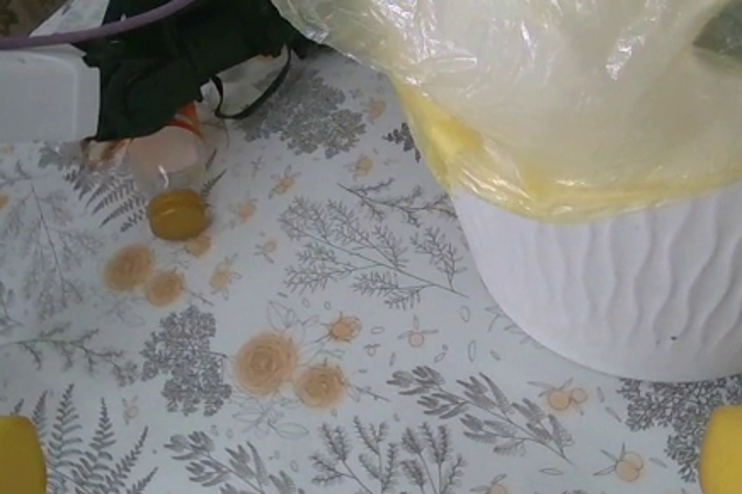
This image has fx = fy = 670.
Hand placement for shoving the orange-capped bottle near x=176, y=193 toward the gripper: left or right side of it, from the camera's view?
left
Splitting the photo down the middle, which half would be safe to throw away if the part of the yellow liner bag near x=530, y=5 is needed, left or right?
left
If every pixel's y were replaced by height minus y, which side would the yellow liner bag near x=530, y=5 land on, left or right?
right
